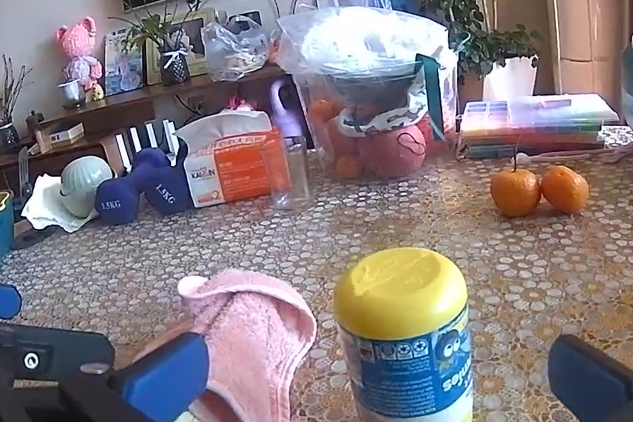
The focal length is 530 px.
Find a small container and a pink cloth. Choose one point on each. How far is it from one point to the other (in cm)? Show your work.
Small container: pixel (401, 302), depth ≈ 21.8 cm
Pink cloth: pixel (256, 325), depth ≈ 31.2 cm
Difference in the image plane ≈ 9.0 cm
Depth difference = 31.2 - 21.8 = 9.4 cm
Distance = sqrt(difference in the image plane^2 + depth difference^2) = sqrt(9.0^2 + 9.4^2) = 13.0 cm
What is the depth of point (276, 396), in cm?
28.7
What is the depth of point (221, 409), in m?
0.264
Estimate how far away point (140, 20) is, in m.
1.925
